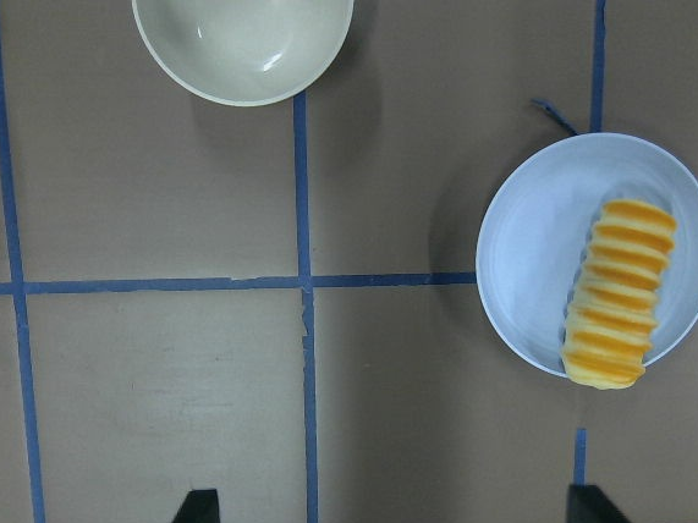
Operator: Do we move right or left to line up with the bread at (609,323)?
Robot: Right.
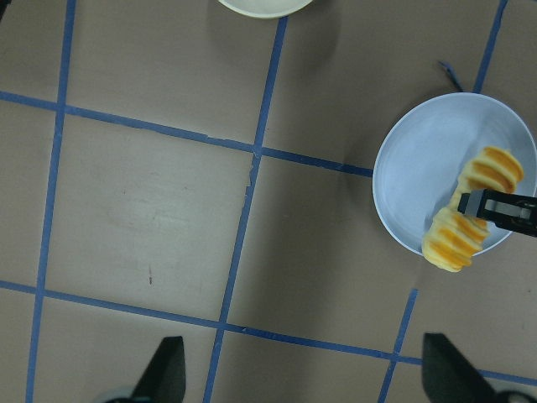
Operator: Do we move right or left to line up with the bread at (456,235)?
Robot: Right.
